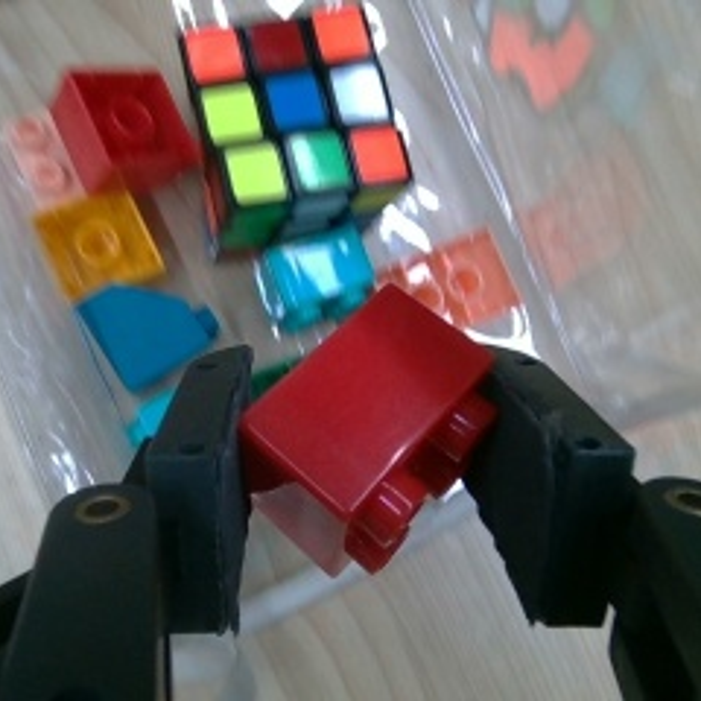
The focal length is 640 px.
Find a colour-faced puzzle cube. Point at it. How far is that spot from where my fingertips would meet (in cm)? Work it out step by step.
Where the fingertips would meet: at (359, 388), depth: about 11.2 cm
Colour-faced puzzle cube: at (299, 118), depth: about 17.8 cm
Ahead = object depth - fingertip depth = 17.8 - 11.2 = 6.6 cm
Right of the fingertips: about -1.2 cm
Down from the fingertips: about -7.2 cm
Total distance = sqrt(ahead^2 + right^2 + down^2) = sqrt(6.6^2 + (-1.2)^2 + (-7.2)^2) = 9.8 cm
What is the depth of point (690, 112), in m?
0.271
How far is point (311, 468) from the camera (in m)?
0.080
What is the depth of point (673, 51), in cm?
27.4
